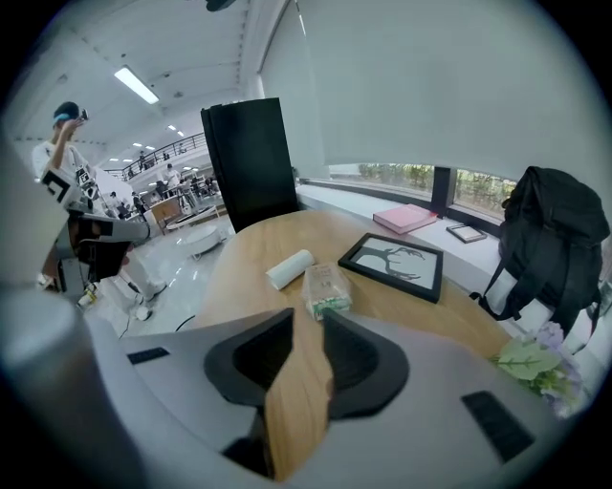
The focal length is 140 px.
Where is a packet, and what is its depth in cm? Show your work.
Pixel: (325, 289)
Opposite edges: (302, 297), (348, 281)
Apparent size = √((348 - 302)² + (297 - 281)²) = 49 px
Actual size ≈ 8.1 cm
Distance = focal length × actual size / apparent size = 140 × 8.1 / 49 = 23.1 cm
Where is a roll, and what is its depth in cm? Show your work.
Pixel: (289, 268)
Opposite edges: (270, 282), (312, 255)
Apparent size = √((312 - 270)² + (282 - 255)²) = 50 px
Actual size ≈ 10.7 cm
Distance = focal length × actual size / apparent size = 140 × 10.7 / 50 = 30.0 cm
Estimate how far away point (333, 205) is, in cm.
91.8
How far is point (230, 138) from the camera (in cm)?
56.6
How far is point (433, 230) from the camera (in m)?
0.47
